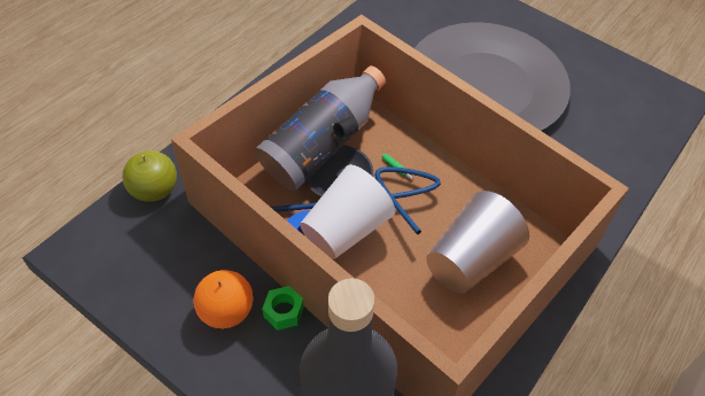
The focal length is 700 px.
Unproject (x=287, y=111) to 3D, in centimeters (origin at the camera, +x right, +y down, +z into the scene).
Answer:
(-8.1, -10.8, 88.5)

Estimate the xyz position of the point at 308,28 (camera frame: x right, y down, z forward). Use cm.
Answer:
(-13.4, -51.8, 213.4)

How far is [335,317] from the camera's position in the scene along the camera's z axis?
1.498 ft

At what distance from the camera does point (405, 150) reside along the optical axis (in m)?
0.92

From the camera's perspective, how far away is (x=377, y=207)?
772 millimetres

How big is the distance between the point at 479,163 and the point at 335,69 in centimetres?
22.2

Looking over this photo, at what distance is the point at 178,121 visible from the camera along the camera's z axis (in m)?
1.90

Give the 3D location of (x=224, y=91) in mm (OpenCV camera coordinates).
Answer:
(-355, -297, 1970)

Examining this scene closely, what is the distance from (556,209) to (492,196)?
105 millimetres

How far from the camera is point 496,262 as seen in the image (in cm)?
76.4

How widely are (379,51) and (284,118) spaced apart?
0.15 m

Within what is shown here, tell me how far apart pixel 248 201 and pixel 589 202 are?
0.38 metres

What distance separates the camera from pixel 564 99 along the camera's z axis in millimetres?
961

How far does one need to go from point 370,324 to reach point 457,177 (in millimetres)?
452

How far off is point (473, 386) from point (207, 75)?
4.939 ft

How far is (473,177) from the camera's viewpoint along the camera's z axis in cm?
89.7

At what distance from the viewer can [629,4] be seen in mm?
2249

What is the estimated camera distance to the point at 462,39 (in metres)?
1.04
